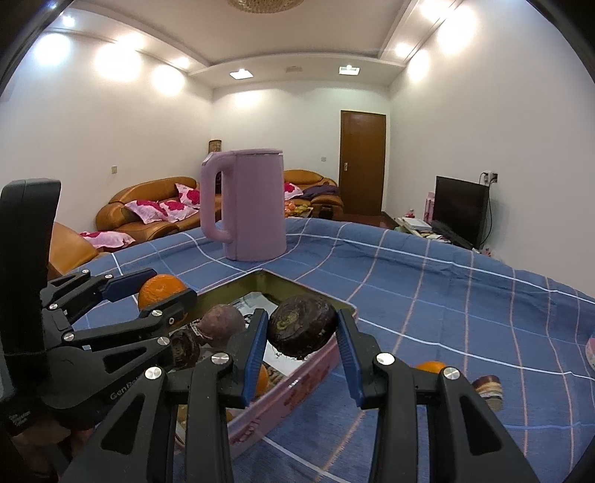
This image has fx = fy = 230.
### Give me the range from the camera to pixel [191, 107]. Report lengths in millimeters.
3164

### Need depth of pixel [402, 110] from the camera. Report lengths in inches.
114.2

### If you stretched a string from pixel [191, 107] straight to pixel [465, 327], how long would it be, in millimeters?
4596

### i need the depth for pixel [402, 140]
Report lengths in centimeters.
311.9

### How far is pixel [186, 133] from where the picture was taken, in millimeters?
3210

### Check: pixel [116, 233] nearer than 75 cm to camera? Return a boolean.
False

